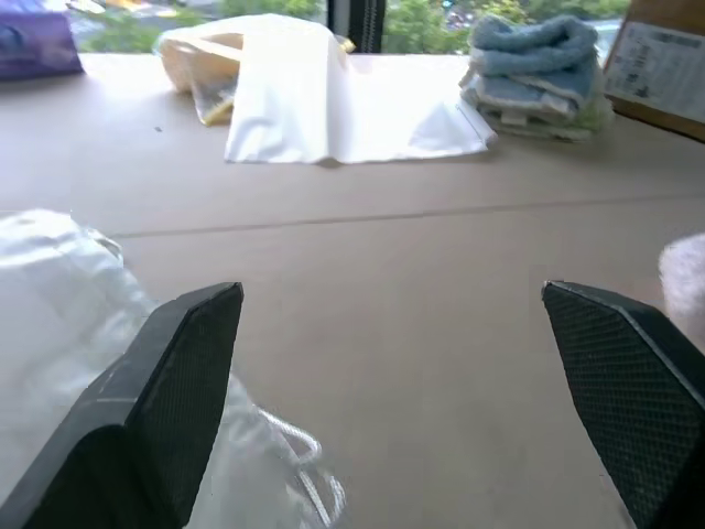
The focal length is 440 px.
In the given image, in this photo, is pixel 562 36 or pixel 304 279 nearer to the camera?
pixel 304 279

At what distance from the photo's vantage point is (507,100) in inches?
15.13

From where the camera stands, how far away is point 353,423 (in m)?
0.164

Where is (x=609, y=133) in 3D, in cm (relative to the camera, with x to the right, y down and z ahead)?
(25.0, -13.2, 41.9)

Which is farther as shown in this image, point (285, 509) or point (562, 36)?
point (562, 36)

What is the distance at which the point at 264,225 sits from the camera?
262 mm

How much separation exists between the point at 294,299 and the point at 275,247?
4.4cm

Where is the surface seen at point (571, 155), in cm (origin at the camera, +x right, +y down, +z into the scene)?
(19.1, -9.9, 37.9)

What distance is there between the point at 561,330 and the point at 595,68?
39.3 centimetres

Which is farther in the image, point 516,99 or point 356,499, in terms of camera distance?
point 516,99

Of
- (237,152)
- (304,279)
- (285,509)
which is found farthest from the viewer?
(237,152)

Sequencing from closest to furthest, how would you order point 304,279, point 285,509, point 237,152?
point 285,509, point 304,279, point 237,152

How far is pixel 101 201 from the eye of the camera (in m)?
0.264

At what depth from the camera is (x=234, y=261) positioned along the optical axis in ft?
0.758

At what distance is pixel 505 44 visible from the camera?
1.281 feet

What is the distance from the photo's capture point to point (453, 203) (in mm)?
303

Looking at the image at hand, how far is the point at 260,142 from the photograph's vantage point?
339mm

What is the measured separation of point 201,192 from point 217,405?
22.6 centimetres

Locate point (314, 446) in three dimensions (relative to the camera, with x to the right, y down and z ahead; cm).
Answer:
(-1.4, 6.4, 15.5)

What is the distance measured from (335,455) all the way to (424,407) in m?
0.041

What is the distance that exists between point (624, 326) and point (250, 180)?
268 millimetres

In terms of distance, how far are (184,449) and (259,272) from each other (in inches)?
6.42

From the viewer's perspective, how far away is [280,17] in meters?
0.425
